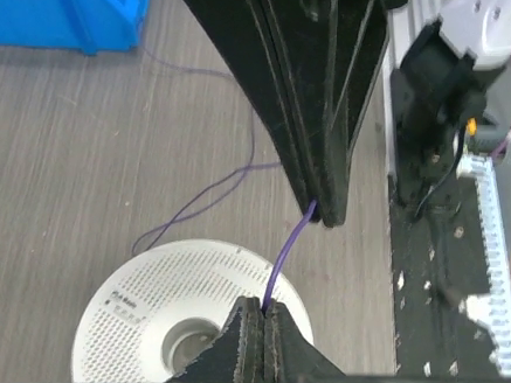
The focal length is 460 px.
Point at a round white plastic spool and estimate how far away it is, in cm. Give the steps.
Location: (173, 294)
Endpoints: (122, 267), (187, 340)
Span in the image = sqrt((187 - 122)**2 + (340 - 267)**2) = 98 px
Actual span ~ 8.7 cm
Depth = focal length * actual span / span in the image = 460 * 8.7 / 98 = 40.8 cm
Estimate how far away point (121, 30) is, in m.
0.55
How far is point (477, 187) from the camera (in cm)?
53.4
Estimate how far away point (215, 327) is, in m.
0.40
